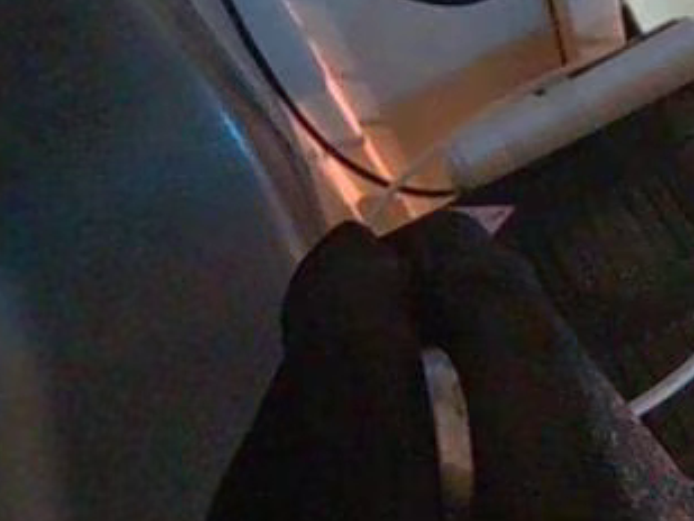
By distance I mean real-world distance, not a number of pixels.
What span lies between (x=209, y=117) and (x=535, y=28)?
0.938 feet

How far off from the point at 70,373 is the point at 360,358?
16.99 inches

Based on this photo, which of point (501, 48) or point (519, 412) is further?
point (501, 48)

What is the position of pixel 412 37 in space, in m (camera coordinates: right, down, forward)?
(0.044, -0.153, 0.619)

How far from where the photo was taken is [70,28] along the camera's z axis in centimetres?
40.0

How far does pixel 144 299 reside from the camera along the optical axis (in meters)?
0.478

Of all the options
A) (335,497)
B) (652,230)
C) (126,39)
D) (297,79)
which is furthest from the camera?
(297,79)

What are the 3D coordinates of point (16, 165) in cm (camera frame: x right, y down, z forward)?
(-16.1, -4.6, 43.8)

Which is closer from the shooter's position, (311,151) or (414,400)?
(414,400)

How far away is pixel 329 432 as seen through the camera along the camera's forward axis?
2.54 inches

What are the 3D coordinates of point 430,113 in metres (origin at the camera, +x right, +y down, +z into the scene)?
(0.063, -0.112, 0.694)

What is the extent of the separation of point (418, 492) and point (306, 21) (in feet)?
1.785

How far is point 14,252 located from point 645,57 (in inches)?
14.88

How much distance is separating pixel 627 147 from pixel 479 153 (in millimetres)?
88

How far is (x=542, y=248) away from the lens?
0.531 metres

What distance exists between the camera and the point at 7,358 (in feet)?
1.534

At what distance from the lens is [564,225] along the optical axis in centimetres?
53.1

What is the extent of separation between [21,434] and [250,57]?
256 millimetres

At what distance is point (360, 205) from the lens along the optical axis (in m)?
0.622

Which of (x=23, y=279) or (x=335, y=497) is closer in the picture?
(x=335, y=497)

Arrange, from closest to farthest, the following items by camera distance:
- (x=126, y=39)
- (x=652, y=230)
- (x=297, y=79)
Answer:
(x=126, y=39) < (x=652, y=230) < (x=297, y=79)

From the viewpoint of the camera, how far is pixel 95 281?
0.475m

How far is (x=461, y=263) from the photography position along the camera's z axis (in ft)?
0.280
